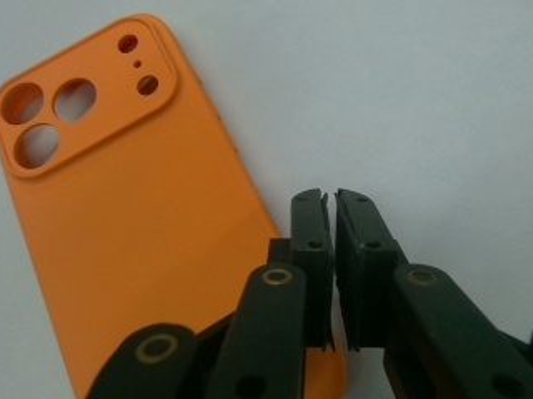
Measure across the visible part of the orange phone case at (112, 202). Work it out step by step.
True size ≈ 7.5 cm
Opposite edges: (29, 245), (231, 142)
Apparent size = sqrt((231 - 29)^2 + (245 - 142)^2) = 227 px
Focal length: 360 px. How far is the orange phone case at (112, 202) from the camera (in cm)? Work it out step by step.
Depth = focal length * true size / apparent size = 360 * 7.5 / 227 = 11.9 cm
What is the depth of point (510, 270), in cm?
10.8
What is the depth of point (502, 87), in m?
0.123
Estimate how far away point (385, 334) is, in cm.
7.4
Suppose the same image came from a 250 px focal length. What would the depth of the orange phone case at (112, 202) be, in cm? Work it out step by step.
Depth = focal length * true size / apparent size = 250 * 7.5 / 227 = 8.3 cm
